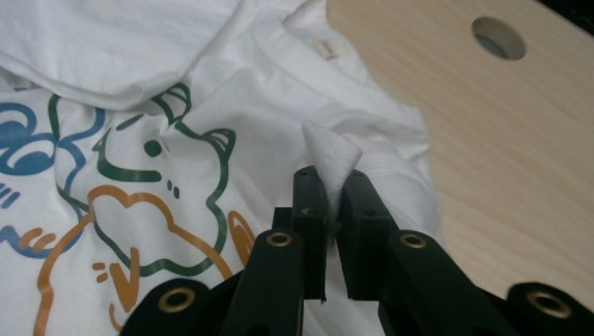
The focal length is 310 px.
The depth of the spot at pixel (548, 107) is 9 inches.
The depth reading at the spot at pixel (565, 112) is 9 inches.
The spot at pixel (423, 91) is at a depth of 8 inches.
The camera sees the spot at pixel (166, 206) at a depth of 5 inches.
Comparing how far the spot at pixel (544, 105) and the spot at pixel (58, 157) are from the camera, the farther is the spot at pixel (544, 105).
